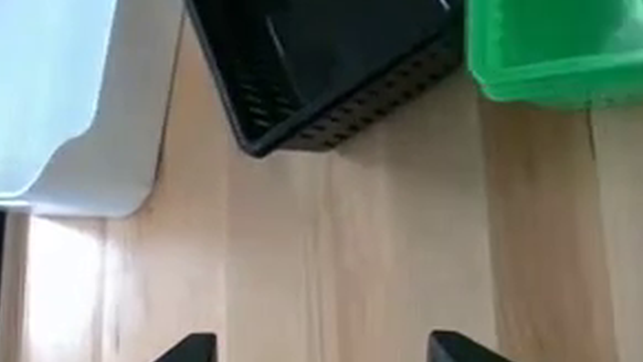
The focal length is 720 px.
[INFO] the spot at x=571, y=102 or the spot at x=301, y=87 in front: The spot at x=571, y=102
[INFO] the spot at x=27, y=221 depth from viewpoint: 439 mm
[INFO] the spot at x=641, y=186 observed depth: 274 mm
